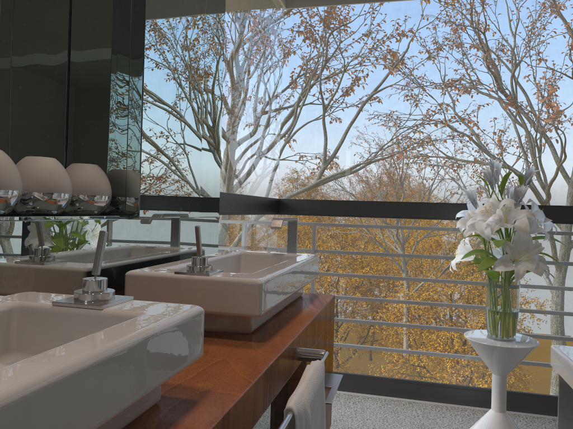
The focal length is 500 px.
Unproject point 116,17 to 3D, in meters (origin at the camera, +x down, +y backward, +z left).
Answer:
(-0.53, -1.36, 0.47)

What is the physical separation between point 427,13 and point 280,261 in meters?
4.03

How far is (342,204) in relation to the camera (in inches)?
111

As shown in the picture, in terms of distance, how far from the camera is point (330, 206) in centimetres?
283

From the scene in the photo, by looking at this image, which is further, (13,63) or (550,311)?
(550,311)

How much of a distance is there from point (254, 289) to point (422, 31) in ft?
14.7

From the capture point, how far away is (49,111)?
4.36 ft

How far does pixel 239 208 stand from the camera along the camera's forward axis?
2.23 metres

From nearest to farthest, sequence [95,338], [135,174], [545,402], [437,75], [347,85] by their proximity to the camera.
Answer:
[95,338], [135,174], [545,402], [437,75], [347,85]

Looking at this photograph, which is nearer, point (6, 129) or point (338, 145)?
point (6, 129)

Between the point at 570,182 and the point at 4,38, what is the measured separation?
16011 millimetres

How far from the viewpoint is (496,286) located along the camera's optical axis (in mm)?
2141

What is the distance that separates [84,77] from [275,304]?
82cm

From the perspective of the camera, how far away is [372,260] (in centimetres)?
5290

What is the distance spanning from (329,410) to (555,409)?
1.47m

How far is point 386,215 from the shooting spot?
108 inches

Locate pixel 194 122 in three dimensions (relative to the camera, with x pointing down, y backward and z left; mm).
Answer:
(-293, -1658, 308)

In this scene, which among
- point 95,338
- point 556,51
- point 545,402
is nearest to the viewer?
point 95,338

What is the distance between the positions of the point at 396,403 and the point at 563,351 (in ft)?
3.30

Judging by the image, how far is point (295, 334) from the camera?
1.24 m

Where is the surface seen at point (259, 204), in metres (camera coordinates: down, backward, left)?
(-0.02, -2.53, 0.14)

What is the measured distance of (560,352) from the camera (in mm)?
1899

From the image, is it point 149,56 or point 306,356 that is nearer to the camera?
point 306,356
